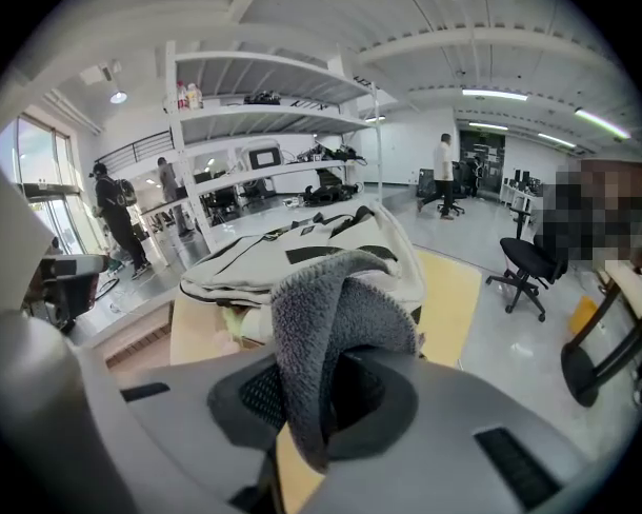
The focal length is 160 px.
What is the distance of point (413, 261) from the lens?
210mm

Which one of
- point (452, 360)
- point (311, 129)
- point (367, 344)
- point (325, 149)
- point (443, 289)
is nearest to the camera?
point (367, 344)

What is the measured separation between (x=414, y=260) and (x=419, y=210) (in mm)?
3889

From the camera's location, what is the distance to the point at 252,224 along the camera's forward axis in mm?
1172

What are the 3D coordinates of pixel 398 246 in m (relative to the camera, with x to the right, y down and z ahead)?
(0.126, -0.017, 0.246)

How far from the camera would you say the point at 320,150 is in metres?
1.278

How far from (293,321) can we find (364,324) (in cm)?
3.9

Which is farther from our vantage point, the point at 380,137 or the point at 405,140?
the point at 405,140

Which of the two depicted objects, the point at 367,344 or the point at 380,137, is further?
the point at 380,137

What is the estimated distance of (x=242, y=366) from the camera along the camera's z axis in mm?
62

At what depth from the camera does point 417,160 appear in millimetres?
4096

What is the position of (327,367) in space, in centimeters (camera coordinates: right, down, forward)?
(0.4, 5.8, 7.4)

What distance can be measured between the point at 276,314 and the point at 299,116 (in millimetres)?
1545

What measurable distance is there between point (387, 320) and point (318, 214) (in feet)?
1.327

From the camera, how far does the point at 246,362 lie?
0.217 feet

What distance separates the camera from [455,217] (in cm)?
274.9

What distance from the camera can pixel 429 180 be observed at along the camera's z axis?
4.033 m

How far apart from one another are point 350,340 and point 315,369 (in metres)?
0.024

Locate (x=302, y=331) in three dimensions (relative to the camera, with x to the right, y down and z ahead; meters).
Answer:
(-0.008, 0.031, 0.062)

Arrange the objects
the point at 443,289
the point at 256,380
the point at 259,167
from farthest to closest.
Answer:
the point at 259,167 → the point at 443,289 → the point at 256,380

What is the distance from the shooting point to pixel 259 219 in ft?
4.208

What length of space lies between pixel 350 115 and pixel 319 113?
1141 mm

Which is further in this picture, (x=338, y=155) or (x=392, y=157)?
(x=392, y=157)
